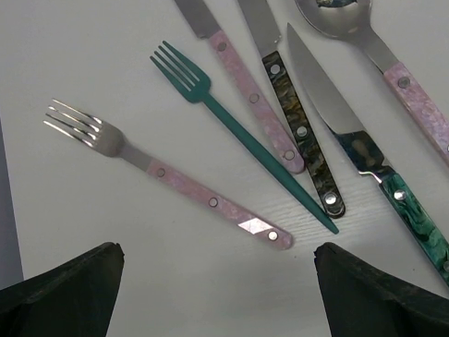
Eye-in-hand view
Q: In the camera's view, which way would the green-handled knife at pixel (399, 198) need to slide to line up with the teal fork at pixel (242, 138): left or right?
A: left
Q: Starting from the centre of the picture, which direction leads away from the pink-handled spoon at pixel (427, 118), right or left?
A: left
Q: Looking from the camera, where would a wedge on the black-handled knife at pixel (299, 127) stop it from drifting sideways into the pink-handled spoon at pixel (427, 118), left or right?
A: right
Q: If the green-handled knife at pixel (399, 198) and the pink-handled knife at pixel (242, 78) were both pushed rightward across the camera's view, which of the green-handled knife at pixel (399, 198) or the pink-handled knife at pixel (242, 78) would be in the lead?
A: the green-handled knife
